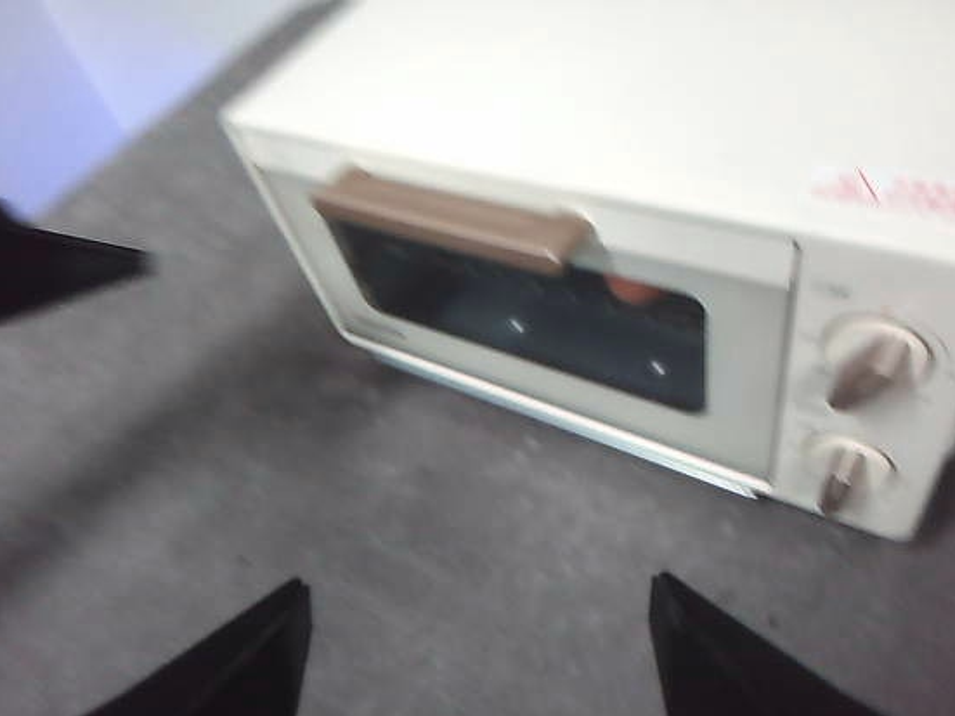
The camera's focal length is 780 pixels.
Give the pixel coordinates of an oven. (604, 104)
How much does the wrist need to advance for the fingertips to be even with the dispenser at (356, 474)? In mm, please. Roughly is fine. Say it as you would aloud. no dispenser visible
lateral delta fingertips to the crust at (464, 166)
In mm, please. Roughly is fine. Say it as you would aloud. not in this picture
